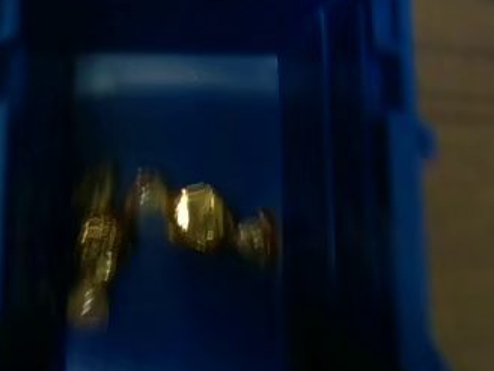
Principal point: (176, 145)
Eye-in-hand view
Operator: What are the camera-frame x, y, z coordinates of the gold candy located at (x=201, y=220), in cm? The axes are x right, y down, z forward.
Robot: (0.9, 2.7, 17.6)
